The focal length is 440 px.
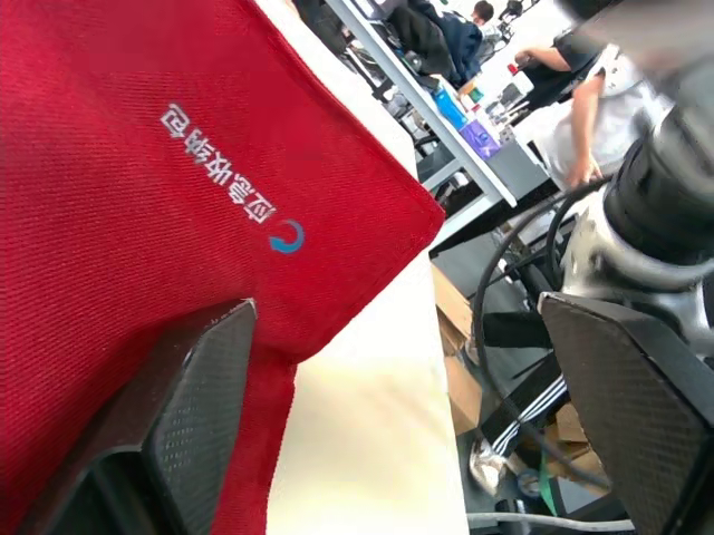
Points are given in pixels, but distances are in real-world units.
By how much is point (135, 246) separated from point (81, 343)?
20 millimetres

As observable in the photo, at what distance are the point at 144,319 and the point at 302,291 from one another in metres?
0.039

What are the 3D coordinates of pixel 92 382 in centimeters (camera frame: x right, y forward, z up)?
(-4.7, 7.7, -2.1)

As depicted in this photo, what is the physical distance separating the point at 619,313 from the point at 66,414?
0.098 m

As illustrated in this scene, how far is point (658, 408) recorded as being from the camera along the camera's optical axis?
63 mm

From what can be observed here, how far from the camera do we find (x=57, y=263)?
7.4 cm

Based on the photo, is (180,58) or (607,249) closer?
(180,58)

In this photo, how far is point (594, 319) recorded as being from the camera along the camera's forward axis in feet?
0.266

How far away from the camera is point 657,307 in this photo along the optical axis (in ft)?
0.670

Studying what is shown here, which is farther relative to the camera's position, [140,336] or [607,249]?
[607,249]

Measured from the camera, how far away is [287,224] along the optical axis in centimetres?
10.7

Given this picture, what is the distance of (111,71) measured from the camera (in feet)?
0.287

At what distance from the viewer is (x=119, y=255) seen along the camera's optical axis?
8.3 cm

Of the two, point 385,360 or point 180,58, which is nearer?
point 180,58

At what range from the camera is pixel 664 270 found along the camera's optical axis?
19.4cm

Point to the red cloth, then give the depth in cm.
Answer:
(169,166), 9.3 cm

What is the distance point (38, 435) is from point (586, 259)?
0.740 ft

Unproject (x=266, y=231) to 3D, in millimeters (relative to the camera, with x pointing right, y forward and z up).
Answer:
(-22, 106, 9)
